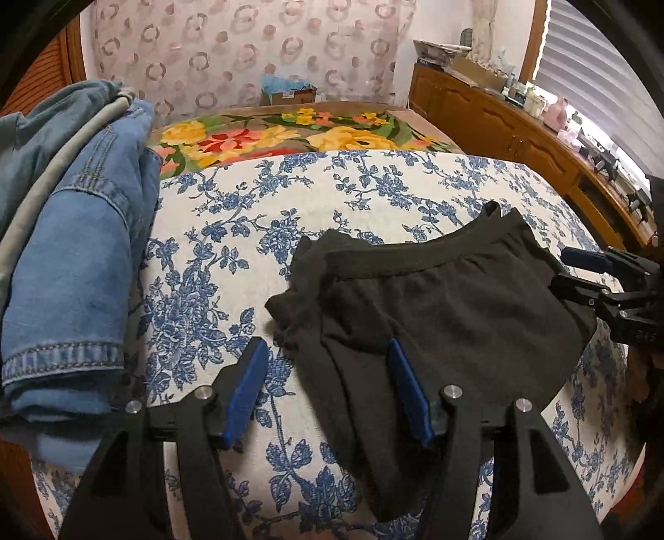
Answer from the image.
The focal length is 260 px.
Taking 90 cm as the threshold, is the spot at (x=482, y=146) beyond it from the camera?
Yes.

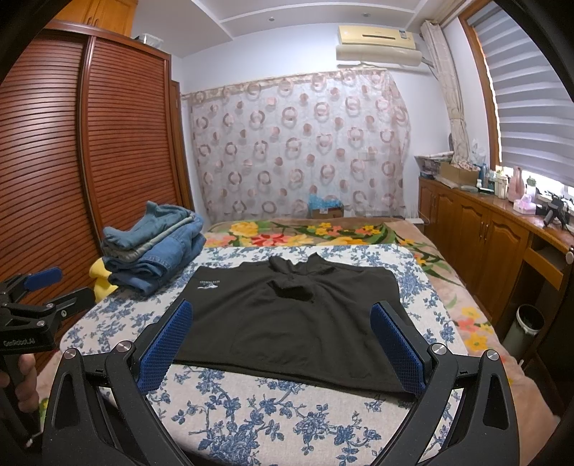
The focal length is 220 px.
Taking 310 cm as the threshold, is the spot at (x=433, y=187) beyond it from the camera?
No.

